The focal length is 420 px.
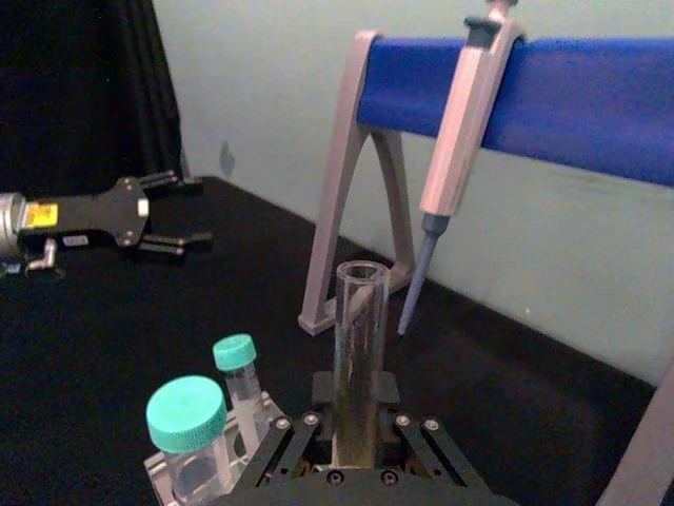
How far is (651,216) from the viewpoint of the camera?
0.321 metres

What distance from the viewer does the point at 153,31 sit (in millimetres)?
853

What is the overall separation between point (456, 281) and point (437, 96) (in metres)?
0.250

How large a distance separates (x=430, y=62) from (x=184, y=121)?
75.6cm

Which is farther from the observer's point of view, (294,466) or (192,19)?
(192,19)

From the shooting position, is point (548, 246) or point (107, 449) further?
point (548, 246)

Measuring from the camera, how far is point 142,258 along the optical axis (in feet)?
1.167

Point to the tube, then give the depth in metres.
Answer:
(358, 337), 0.129 metres

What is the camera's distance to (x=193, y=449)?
17.9cm

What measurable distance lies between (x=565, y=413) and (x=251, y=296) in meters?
0.330

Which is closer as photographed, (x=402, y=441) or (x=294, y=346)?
(x=402, y=441)

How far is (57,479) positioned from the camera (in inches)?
11.12

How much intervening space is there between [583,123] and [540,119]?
0.079 ft

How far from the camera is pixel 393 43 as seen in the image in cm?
32.2

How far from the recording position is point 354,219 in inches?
23.44

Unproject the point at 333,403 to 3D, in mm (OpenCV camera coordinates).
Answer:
(0, 51, 140)

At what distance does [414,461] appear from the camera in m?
0.123

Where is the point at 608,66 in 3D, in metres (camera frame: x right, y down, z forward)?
(0.145, -0.098, 0.217)
